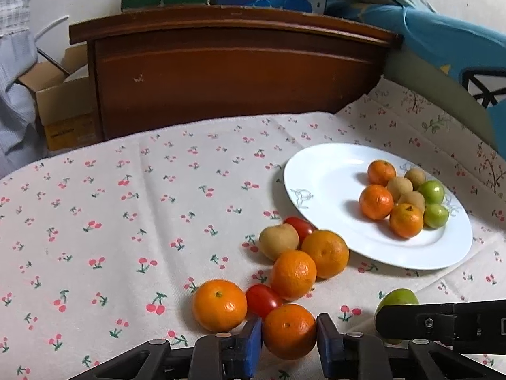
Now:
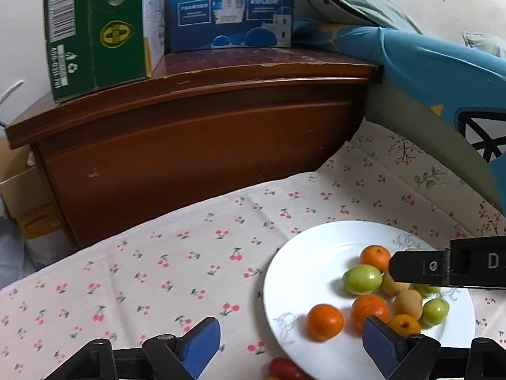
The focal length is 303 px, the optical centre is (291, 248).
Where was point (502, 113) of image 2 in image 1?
[499, 70]
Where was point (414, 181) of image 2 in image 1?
[422, 126]
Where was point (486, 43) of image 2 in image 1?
hidden
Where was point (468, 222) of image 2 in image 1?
[467, 161]
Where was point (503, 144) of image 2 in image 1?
[499, 94]
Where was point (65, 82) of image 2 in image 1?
out of view
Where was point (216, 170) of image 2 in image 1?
[248, 97]
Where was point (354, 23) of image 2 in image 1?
[382, 3]
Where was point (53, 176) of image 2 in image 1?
[102, 75]
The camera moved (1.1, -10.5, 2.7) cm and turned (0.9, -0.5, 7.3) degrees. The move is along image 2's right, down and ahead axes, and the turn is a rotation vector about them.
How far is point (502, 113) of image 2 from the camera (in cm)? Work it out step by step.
Match in image 1: (499, 70)
Lens distortion: too large to triangulate
Depth ≈ 22.9 cm
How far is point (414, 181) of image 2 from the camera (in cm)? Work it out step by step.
Match in image 1: (422, 126)
Lens distortion: too large to triangulate
Depth ≈ 35.0 cm
